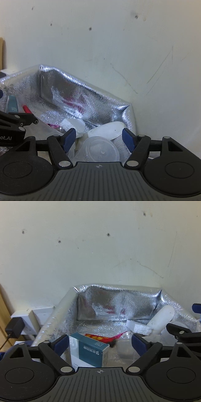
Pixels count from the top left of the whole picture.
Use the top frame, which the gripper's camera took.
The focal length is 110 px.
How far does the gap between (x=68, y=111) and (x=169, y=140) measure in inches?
12.05

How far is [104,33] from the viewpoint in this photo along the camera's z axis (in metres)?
0.25

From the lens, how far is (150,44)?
9.39 inches

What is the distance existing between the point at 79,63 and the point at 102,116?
16.1 cm

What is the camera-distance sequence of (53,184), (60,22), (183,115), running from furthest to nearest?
(183,115), (60,22), (53,184)

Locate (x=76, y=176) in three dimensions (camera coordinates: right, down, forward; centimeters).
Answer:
(-1.1, 3.6, 4.7)

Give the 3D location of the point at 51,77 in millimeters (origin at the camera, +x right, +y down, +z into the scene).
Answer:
(-132, -62, 288)

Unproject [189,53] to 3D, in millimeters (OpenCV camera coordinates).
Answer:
(231, -122, 215)

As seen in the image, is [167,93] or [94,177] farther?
[167,93]

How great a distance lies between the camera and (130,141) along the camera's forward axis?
10.3cm

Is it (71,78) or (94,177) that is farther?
(71,78)

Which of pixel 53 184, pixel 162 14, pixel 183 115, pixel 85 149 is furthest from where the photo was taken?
pixel 183 115

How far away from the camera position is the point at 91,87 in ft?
0.97

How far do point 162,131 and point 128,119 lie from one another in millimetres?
161

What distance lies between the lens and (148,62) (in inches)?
10.22

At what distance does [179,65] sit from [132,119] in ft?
0.62

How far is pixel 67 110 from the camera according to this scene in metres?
0.34

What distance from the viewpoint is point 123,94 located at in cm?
31.1

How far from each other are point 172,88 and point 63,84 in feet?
0.96

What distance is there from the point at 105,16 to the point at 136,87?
20.1 cm

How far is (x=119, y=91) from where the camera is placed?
1.019 feet

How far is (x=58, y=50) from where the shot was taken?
0.983 ft

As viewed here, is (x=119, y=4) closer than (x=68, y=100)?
Yes
